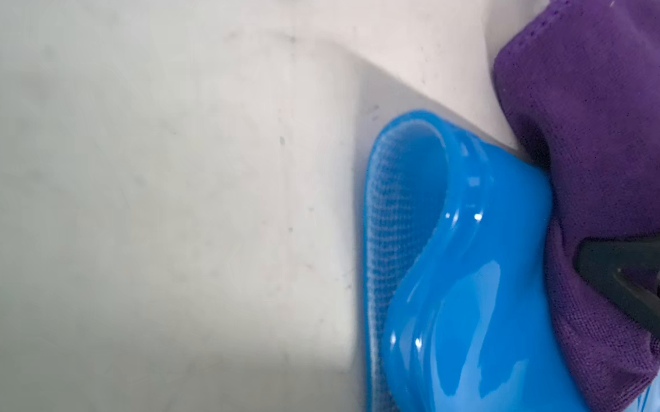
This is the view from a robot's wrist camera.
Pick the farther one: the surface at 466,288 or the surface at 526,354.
surface at 526,354

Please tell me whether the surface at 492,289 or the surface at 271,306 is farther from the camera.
surface at 492,289

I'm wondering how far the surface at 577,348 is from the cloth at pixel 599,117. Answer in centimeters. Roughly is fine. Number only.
9

